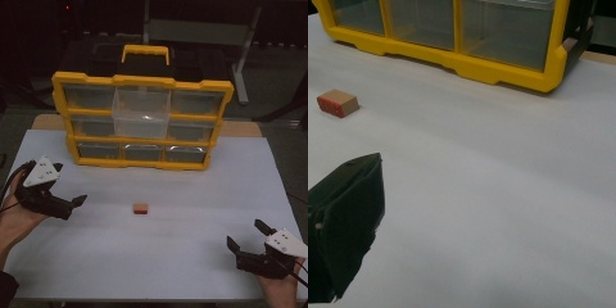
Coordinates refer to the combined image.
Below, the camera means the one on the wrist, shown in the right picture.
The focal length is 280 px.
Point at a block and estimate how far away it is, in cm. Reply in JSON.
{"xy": [338, 102], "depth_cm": 28.5}
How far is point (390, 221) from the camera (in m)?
0.19
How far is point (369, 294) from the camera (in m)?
0.15
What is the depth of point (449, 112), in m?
0.30
